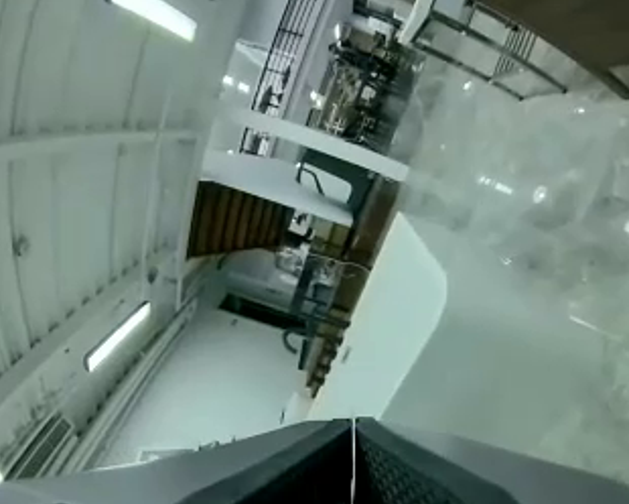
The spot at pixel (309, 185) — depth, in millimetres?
Roughly 4303 millimetres.
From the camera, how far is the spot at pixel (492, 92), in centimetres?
About 188.8 centimetres.
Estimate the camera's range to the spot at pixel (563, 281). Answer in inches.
Depth: 34.5 inches.
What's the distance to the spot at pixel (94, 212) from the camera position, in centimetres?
That's 263.2 centimetres.
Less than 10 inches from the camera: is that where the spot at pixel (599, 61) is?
no
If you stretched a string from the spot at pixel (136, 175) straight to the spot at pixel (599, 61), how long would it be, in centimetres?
Straight line: 377.7 centimetres.
